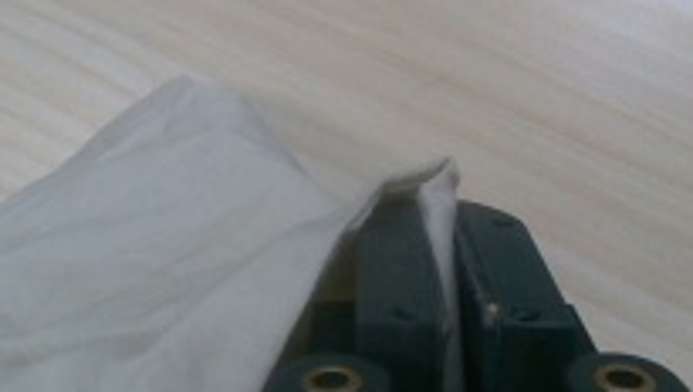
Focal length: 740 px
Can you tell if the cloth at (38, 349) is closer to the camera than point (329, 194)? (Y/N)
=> Y
